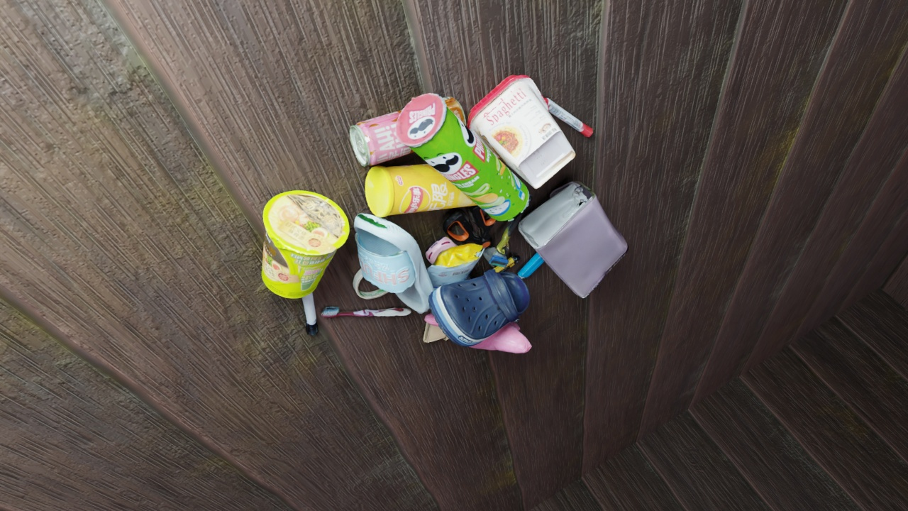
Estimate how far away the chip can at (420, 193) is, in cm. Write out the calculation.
Edges: (370, 210), (469, 198)
Real size parallel to the image plane ≈ 14.7 cm
Size in the image = √((469 - 370)² + (210 - 198)²) = 100 px
Focal length ≈ 650 px
Distance = focal length × real size / size in the image = 650 × 14.7 / 100 = 95.5 cm
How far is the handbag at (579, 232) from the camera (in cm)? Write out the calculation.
Edges: (543, 202), (609, 270)
Real size parallel to the image plane ≈ 17.6 cm
Size in the image = √((609 - 543)² + (270 - 202)²) = 95 px
Distance = focal length × real size / size in the image = 650 × 17.6 / 95 = 120.4 cm
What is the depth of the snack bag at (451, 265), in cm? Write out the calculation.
Edges: (425, 254), (483, 254)
Real size parallel to the image plane ≈ 9.8 cm
Size in the image = 483 - 425 = 58 px
Distance = focal length × real size / size in the image = 650 × 9.8 / 58 = 109.8 cm
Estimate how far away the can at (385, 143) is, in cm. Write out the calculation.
Edges: (351, 148), (465, 114)
Real size parallel to the image plane ≈ 15.6 cm
Size in the image = √((465 - 351)² + (148 - 114)²) = 119 px
Distance = focal length × real size / size in the image = 650 × 15.6 / 119 = 85.2 cm
